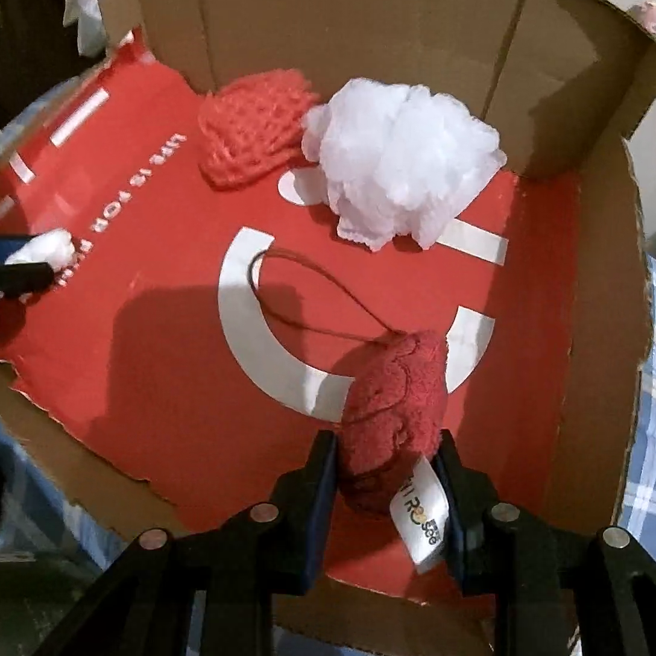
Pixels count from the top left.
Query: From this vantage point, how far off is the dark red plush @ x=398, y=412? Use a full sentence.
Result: From the viewpoint of this photo, the dark red plush @ x=398, y=412 is 10.6 centimeters away.
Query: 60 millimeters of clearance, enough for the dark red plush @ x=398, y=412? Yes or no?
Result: yes
